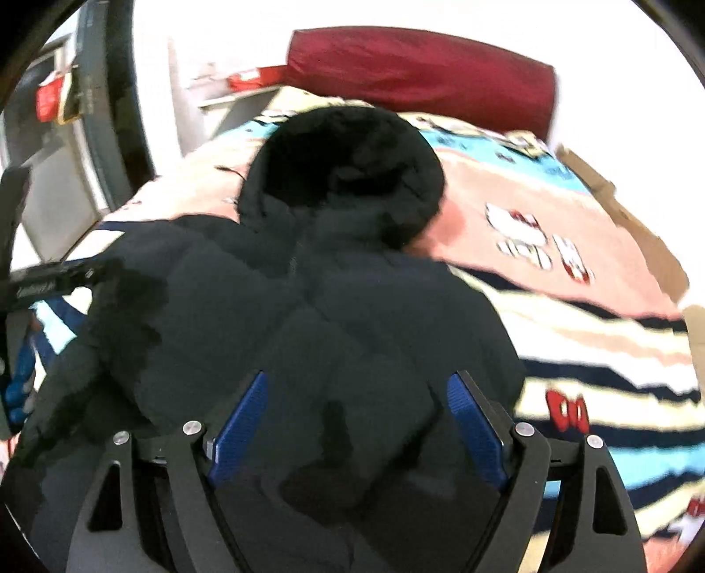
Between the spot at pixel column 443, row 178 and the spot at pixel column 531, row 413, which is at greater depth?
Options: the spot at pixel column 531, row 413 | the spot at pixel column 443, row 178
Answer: the spot at pixel column 443, row 178
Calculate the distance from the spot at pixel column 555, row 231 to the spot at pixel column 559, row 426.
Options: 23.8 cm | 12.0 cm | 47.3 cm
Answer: 47.3 cm
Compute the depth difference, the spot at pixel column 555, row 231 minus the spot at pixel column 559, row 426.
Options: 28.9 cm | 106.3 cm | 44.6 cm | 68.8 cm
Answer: 28.9 cm
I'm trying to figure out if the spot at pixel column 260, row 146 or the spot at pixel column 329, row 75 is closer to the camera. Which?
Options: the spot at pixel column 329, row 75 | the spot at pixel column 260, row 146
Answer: the spot at pixel column 260, row 146
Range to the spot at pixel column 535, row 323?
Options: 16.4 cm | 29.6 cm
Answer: 29.6 cm
